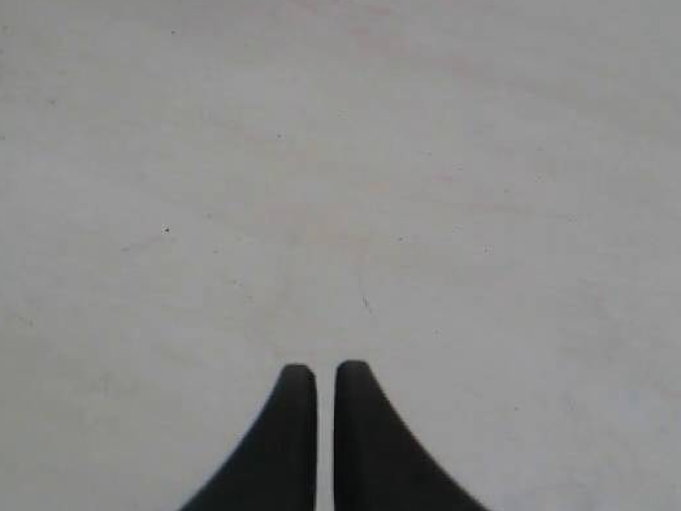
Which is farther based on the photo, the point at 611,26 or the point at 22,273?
the point at 22,273

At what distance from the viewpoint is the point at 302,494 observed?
76 millimetres

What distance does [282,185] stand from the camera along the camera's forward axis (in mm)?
286

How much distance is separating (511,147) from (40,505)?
26.5 centimetres

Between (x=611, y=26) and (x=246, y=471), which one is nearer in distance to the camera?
(x=246, y=471)

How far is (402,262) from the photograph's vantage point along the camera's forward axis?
27.5 cm

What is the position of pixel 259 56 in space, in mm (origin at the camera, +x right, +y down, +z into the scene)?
(-37, -91, 291)

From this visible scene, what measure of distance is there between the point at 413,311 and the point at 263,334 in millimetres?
67

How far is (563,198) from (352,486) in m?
0.209

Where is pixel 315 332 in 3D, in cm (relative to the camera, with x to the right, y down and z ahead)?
(-1.1, 3.3, 28.0)

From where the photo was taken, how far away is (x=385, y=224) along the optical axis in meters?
0.277

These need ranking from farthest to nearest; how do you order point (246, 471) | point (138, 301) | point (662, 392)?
point (138, 301) → point (662, 392) → point (246, 471)

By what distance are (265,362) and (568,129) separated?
16.2 centimetres

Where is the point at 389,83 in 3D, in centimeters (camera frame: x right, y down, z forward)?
(2.1, -7.5, 28.0)

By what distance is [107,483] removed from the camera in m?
0.293

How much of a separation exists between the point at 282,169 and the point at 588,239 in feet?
0.433

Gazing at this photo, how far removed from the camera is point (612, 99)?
264mm

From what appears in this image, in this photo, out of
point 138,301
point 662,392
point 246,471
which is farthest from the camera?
point 138,301

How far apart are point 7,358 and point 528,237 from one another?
0.805 feet

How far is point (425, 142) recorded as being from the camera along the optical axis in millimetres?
276

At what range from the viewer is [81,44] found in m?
0.307

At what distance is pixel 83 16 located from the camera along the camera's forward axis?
0.308 metres

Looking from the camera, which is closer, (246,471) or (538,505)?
(246,471)
